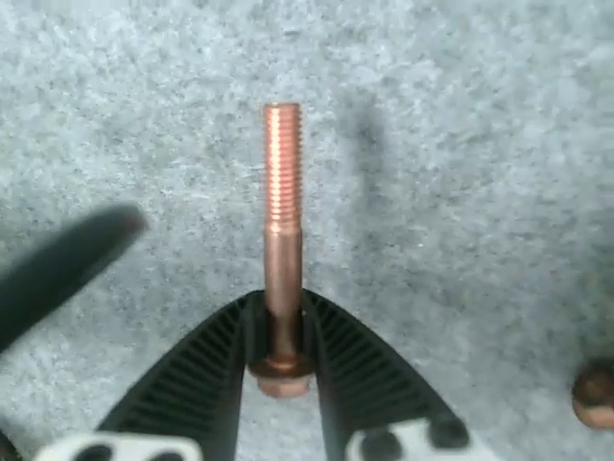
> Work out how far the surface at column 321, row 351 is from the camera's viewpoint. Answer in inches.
Roughly 4.2 in.
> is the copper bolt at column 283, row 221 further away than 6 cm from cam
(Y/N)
Y.
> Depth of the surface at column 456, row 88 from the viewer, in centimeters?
Roughly 12.0 cm.
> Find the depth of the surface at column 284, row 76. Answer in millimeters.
Roughly 128 mm.
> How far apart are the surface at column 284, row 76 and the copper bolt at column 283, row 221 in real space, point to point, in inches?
Roughly 1.8 in.
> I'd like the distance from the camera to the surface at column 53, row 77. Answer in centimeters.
Roughly 14.1 cm.
